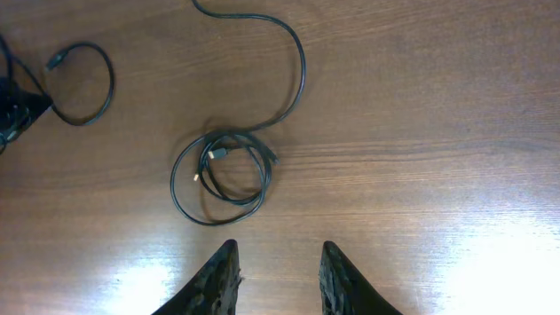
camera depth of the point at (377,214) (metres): 0.41
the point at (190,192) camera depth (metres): 0.48
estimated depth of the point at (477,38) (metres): 0.35
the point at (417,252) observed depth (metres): 0.40
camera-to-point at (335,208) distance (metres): 0.42
